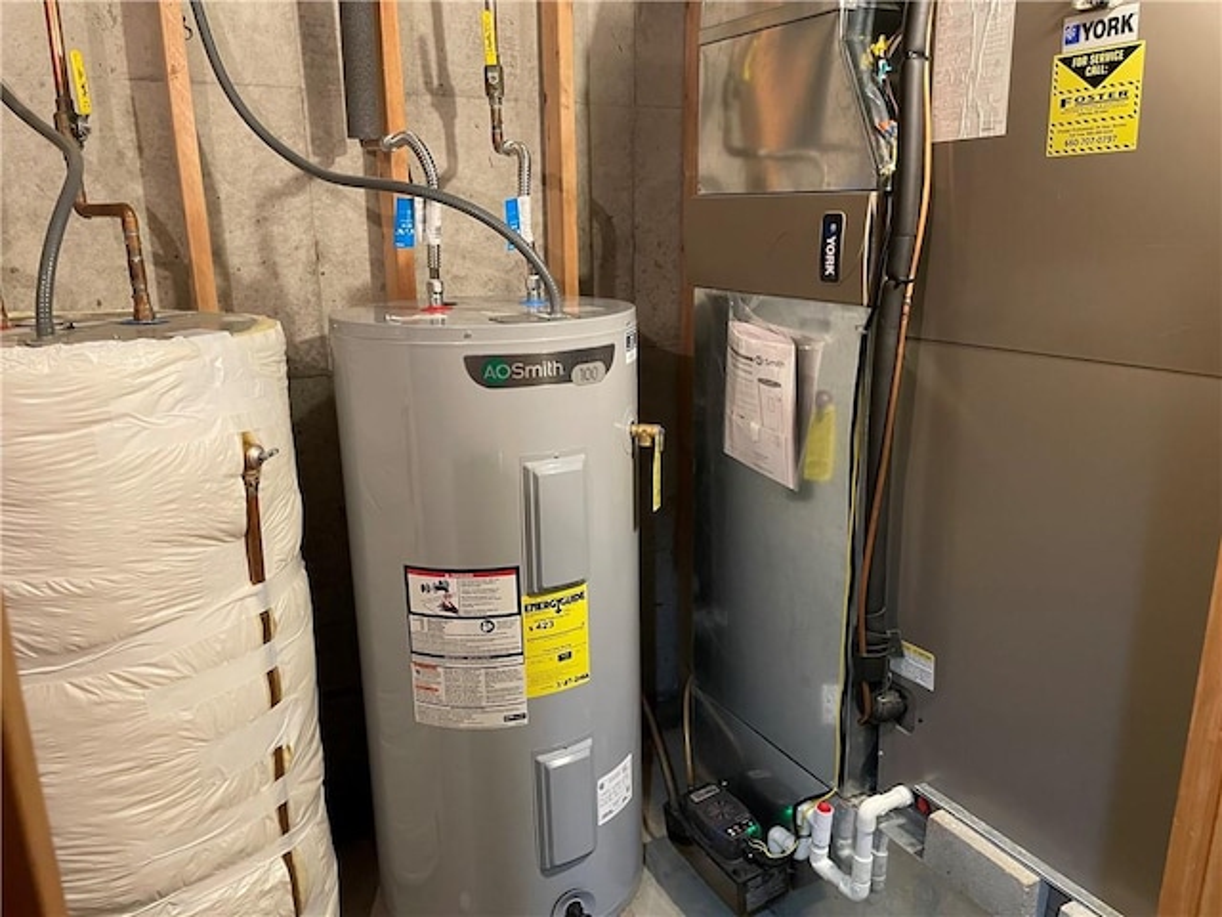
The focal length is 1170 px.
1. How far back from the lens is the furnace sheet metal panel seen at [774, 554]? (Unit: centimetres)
216.1 centimetres.
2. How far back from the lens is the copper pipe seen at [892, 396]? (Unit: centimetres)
187.8 centimetres.
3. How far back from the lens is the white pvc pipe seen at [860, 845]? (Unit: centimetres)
198.2 centimetres.
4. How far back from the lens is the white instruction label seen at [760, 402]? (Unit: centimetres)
209.5 centimetres.
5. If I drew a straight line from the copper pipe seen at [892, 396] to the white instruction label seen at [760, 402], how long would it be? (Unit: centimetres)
28.4 centimetres.
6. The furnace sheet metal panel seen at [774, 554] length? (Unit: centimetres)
87.2 centimetres.
